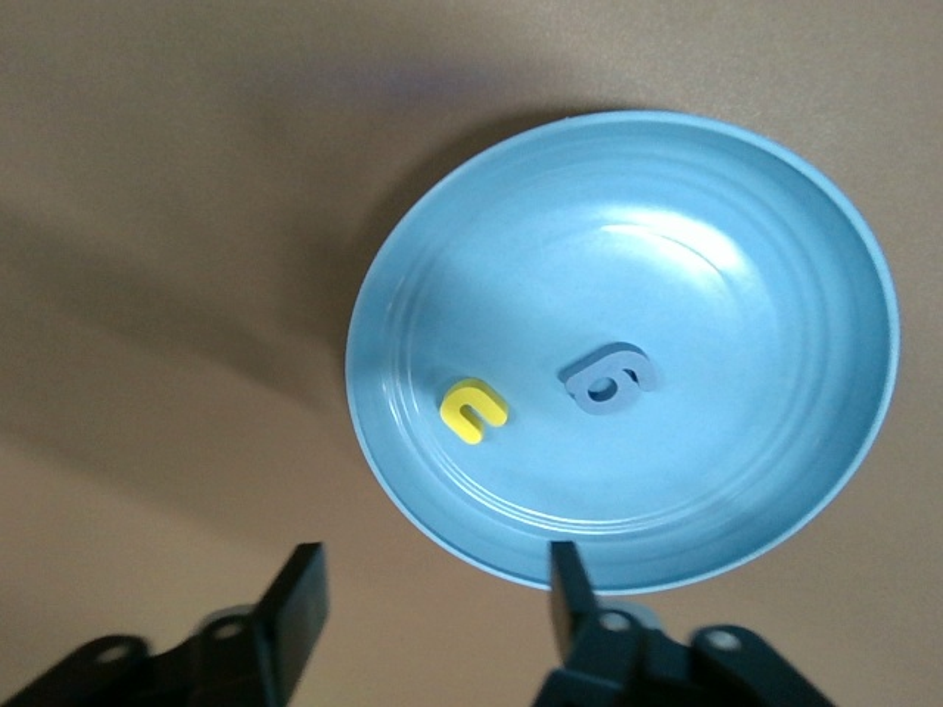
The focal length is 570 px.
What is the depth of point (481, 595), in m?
0.292
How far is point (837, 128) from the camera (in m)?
0.190
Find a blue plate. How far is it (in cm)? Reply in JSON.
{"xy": [766, 486], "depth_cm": 23.4}
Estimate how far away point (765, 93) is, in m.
0.187
